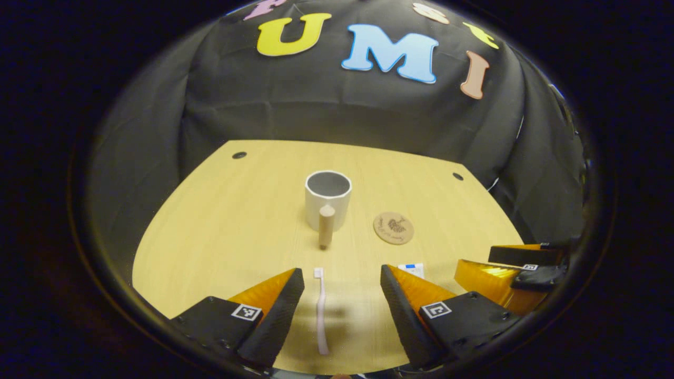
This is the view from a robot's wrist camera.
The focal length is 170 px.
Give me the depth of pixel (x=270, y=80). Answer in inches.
18.1 inches
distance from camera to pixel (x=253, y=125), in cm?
58.4 centimetres
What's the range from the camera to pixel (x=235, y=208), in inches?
12.5 inches
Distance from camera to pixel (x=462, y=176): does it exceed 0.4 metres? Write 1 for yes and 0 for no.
1
